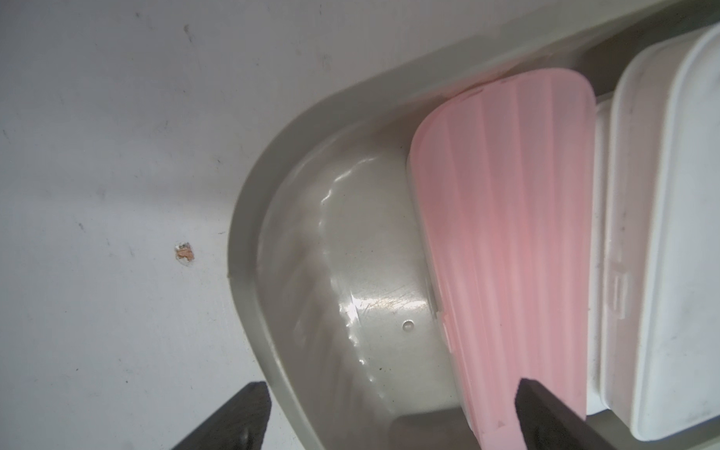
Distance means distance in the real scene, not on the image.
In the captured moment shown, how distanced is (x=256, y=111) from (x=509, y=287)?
0.493ft

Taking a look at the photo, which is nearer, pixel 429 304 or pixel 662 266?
pixel 662 266

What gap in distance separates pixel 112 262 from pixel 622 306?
27.0cm

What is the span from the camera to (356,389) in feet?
0.541

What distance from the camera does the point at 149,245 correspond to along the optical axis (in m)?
0.142

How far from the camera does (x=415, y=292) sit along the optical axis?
169 mm

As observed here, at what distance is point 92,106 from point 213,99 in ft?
0.172

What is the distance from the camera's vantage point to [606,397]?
157 mm

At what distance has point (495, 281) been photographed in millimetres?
128

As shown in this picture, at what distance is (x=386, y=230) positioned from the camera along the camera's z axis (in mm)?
157

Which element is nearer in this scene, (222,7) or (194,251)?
(222,7)

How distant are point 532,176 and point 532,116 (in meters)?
0.023

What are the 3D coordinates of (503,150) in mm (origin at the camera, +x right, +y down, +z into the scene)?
(60, -29, 109)

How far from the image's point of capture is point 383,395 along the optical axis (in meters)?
0.189

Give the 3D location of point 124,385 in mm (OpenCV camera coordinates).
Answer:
(-151, 97, 169)

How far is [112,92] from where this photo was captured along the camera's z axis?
0.396ft

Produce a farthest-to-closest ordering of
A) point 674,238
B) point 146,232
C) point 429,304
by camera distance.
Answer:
point 429,304 > point 146,232 > point 674,238

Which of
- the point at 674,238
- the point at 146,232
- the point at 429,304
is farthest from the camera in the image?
the point at 429,304

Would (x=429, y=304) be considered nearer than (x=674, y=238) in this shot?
No

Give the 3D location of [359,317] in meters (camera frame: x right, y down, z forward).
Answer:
(0.000, 0.056, 0.168)

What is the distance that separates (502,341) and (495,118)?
10.9cm

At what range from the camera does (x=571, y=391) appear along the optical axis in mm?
157

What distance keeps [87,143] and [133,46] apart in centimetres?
4.8
